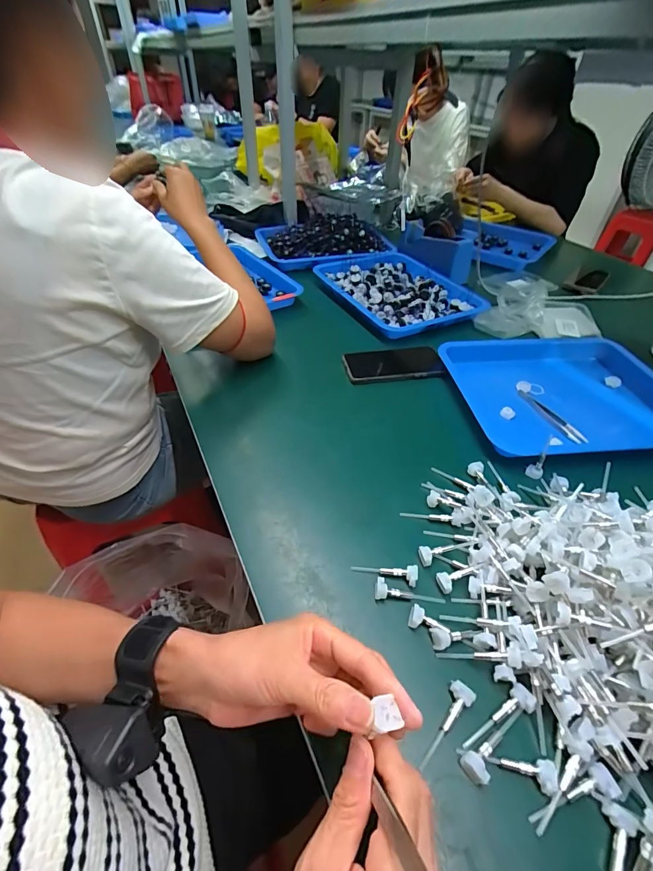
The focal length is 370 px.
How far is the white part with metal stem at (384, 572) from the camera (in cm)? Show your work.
Edge pixels: (351, 569), (418, 568)
True size: about 6.5 cm
Apparent size = sqrt((418 - 351)^2 + (569 - 568)^2) = 67 px
Distance = focal length * true size / apparent size = 370 * 6.5 / 67 = 35.9 cm
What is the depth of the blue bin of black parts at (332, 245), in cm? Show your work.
Edge pixels: (266, 256), (377, 230)
True size: about 29.7 cm
Apparent size = sqrt((377 - 266)^2 + (256 - 230)^2) = 114 px
Distance = focal length * true size / apparent size = 370 * 29.7 / 114 = 96.4 cm
